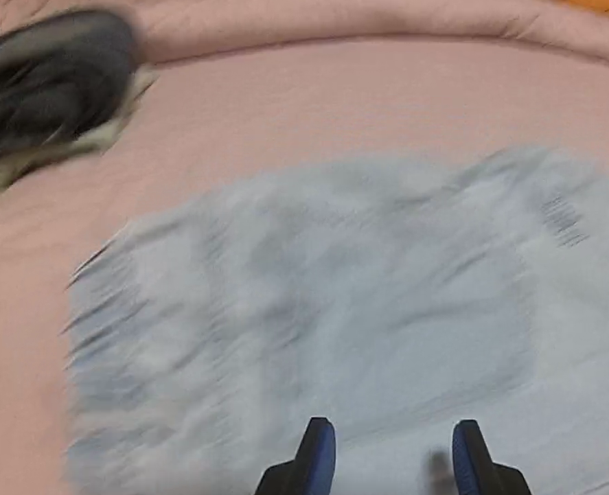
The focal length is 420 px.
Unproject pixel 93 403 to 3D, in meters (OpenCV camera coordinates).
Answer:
(-0.083, 0.053, 0.138)

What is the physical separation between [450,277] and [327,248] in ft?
0.177

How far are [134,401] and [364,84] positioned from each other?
305 mm

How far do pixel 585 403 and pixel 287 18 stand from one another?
0.498 m

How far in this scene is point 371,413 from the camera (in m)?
0.127

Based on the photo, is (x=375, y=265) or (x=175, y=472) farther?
(x=375, y=265)

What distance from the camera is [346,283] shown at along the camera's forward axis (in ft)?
0.551

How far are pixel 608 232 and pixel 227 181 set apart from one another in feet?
0.702

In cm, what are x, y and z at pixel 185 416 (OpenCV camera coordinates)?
(-4.3, 5.5, 13.2)

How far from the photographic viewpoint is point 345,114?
11.62 inches

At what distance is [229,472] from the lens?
116 mm

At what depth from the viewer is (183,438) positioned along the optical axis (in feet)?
0.413

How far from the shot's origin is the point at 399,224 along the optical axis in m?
0.191

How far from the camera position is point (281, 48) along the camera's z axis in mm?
456

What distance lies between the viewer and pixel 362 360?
142 millimetres

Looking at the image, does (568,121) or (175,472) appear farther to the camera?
(568,121)

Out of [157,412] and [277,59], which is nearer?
[157,412]

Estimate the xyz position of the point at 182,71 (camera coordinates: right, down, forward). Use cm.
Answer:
(-14.2, -19.7, 42.5)

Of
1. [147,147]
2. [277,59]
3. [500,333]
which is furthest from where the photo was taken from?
[277,59]

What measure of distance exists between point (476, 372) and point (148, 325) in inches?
5.07

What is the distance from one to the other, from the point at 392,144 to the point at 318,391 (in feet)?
0.575

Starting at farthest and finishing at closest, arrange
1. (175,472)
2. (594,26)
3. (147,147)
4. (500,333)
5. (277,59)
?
1. (594,26)
2. (277,59)
3. (147,147)
4. (500,333)
5. (175,472)

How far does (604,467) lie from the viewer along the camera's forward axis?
9.9 cm
